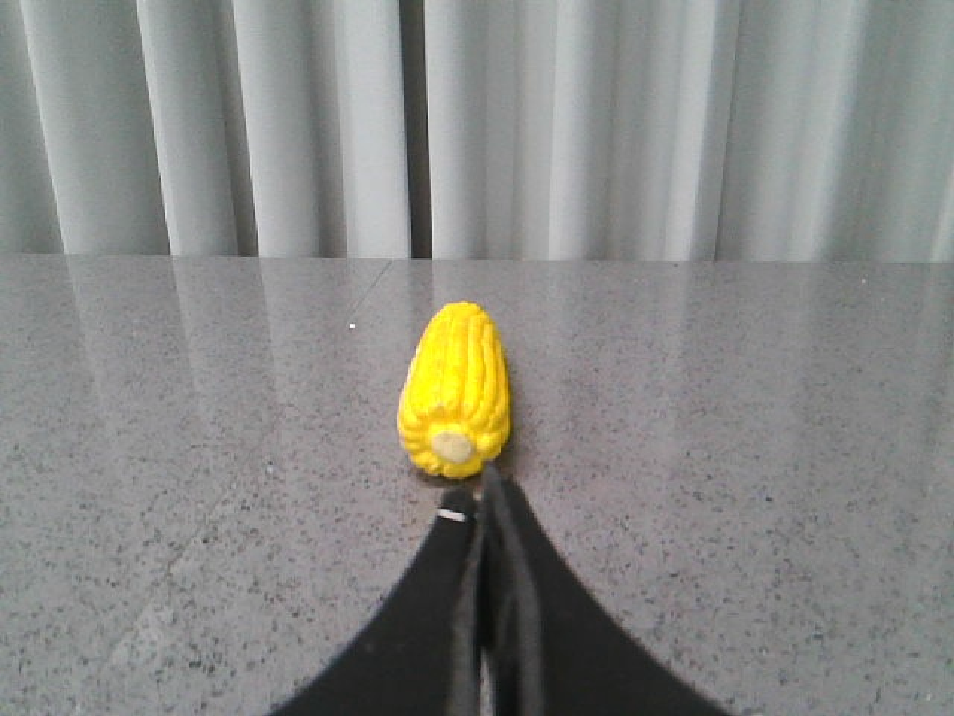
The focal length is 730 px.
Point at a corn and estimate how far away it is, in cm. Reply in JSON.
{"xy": [455, 399], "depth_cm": 31.2}
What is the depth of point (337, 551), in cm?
28.3
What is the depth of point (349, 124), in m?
0.695
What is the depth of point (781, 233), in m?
0.697
